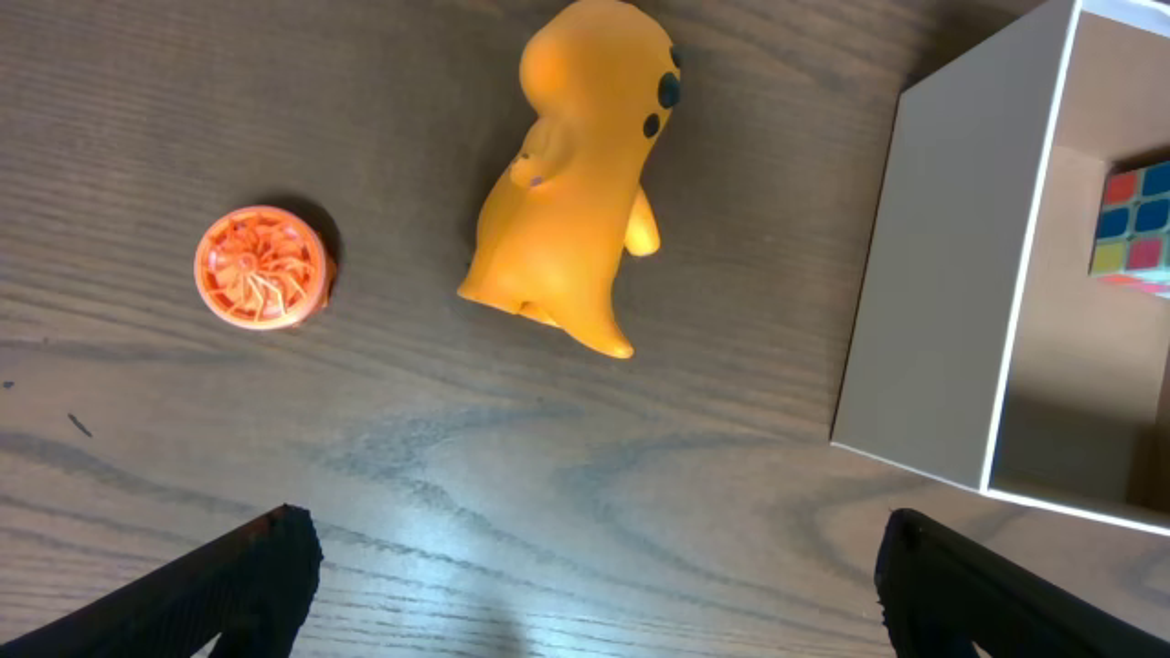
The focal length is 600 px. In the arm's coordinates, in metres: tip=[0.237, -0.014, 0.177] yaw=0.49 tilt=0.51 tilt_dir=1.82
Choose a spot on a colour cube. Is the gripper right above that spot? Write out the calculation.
Colour cube: at (1130, 249)
Spot straight below the gripper: (534, 415)
Error right in the image ≈ 0.296 m
Error up in the image ≈ 0.087 m
Image right, in the arm's axes = (cos(yaw), sin(yaw)) = (cos(0.49), sin(0.49)) = (0.882, 0.471)
Image up, in the arm's axes = (-sin(yaw), cos(yaw)) = (-0.471, 0.882)
Move = error right × image right + error up × image up = 0.296 × (0.882, 0.471) + 0.087 × (-0.471, 0.882) = (0.220, 0.216) m
Target = tip + move = (0.237, -0.014) + (0.220, 0.216) = (0.457, 0.202) m
Distance to move = √(0.220² + 0.216²) = 0.308 m
Lined up (within 0.02 m)? 0.308 ≥ 0.02, so no
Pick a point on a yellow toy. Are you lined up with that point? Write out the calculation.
Yellow toy: at (567, 209)
Spot straight below the gripper: (534, 415)
Error right in the image ≈ 0.007 m
Error up in the image ≈ 0.083 m
Image right, in the arm's axes = (cos(yaw), sin(yaw)) = (cos(0.49), sin(0.49)) = (0.882, 0.471)
Image up, in the arm's axes = (-sin(yaw), cos(yaw)) = (-0.471, 0.882)
Move = error right × image right + error up × image up = 0.007 × (0.882, 0.471) + 0.083 × (-0.471, 0.882) = (-0.033, 0.077) m
Target = tip + move = (0.237, -0.014) + (-0.033, 0.077) = (0.204, 0.063) m
Distance to move = √((-0.033)² + 0.077²) = 0.084 m
Lined up (within 0.02 m)? 0.084 ≥ 0.02, so no
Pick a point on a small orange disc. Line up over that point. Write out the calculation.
Small orange disc: at (262, 258)
Spot straight below the gripper: (534, 415)
Error right in the image ≈ -0.115 m
Error up in the image ≈ 0.068 m
Image right, in the arm's axes = (cos(yaw), sin(yaw)) = (cos(0.49), sin(0.49)) = (0.882, 0.471)
Image up, in the arm's axes = (-sin(yaw), cos(yaw)) = (-0.471, 0.882)
Move = error right × image right + error up × image up = -0.115 × (0.882, 0.471) + 0.068 × (-0.471, 0.882) = (-0.133, 0.006) m
Target = tip + move = (0.237, -0.014) + (-0.133, 0.006) = (0.104, -0.008) m
Distance to move = √((-0.133)² + 0.006²) = 0.133 m
Lined up to begin with (within 0.02 m)? 0.133 ≥ 0.02, so no
